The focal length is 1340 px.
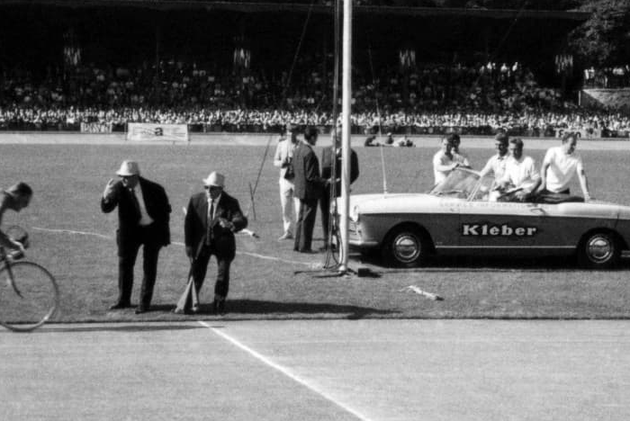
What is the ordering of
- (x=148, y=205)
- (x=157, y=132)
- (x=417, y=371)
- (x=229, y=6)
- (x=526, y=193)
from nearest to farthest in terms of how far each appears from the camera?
1. (x=417, y=371)
2. (x=148, y=205)
3. (x=526, y=193)
4. (x=157, y=132)
5. (x=229, y=6)

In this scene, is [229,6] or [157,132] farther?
[229,6]

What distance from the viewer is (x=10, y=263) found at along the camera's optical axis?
47.4ft

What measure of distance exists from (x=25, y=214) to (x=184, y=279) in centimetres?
973

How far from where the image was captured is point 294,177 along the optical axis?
72.8 ft

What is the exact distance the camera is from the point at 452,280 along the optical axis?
1915cm

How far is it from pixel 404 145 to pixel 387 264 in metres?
43.5

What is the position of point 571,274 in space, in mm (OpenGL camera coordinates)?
(3808, -958, -20060)

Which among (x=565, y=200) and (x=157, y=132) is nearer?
(x=565, y=200)

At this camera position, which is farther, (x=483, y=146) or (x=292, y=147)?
(x=483, y=146)

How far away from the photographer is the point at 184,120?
7449 centimetres

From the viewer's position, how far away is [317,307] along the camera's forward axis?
54.0ft

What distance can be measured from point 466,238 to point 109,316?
22.4 ft

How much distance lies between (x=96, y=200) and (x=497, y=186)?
13.4 metres

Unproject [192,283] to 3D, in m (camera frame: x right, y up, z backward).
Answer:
(-1.45, -0.87, -15.76)

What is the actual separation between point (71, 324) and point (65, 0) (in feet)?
218

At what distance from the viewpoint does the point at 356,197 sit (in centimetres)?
2114

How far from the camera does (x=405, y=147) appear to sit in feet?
204

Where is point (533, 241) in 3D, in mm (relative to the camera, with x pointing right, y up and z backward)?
(3303, -473, -20468)

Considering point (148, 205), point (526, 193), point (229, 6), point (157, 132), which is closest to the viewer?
point (148, 205)

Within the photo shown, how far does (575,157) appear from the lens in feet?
72.6

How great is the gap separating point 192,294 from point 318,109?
6355 centimetres

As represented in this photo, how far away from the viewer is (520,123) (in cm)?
7865
